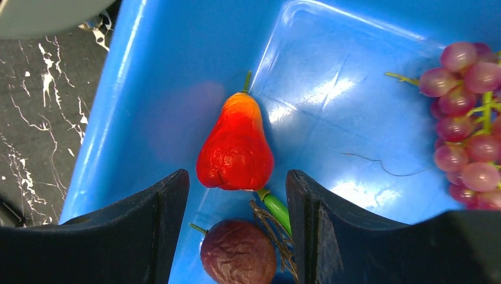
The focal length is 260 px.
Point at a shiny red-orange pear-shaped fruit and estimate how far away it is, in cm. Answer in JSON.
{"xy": [235, 162], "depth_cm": 17.0}
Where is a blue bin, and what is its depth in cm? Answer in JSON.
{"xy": [319, 48], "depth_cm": 20.5}
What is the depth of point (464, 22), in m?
0.165
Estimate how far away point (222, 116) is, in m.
0.192
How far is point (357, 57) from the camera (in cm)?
20.0
